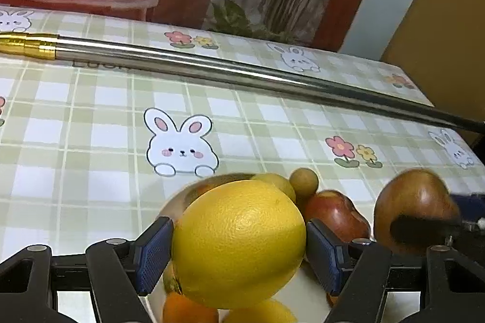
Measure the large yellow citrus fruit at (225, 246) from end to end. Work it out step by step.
Physical size ≈ 5.1 cm
Edge pixels: (171, 255), (305, 233)
Size in the image = sqrt((305 - 171)^2 + (255 - 233)^2) = 136 px
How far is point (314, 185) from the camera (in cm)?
30.1
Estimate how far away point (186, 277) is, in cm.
12.7
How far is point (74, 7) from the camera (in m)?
0.633
